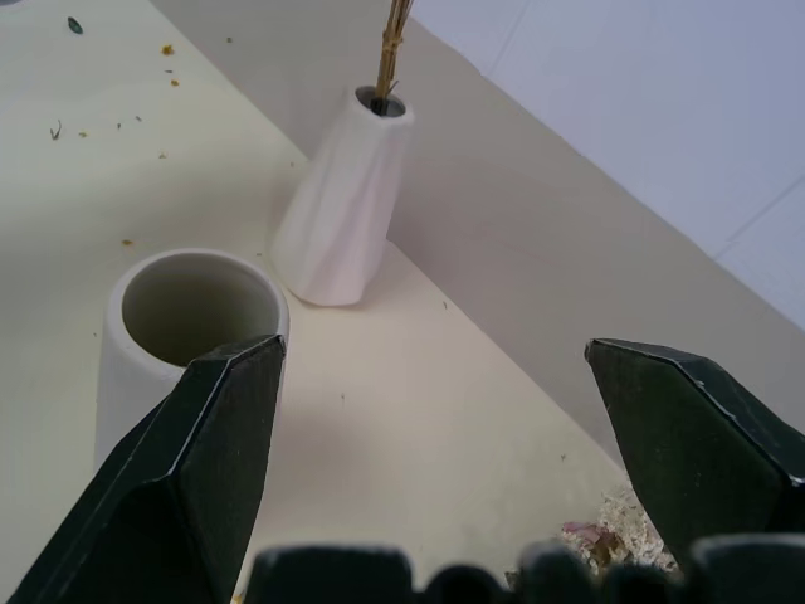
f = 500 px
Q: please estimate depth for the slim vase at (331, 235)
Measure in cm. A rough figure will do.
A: 32 centimetres
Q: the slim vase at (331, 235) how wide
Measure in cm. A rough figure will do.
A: 6 centimetres
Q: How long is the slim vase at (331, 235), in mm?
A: 150 millimetres
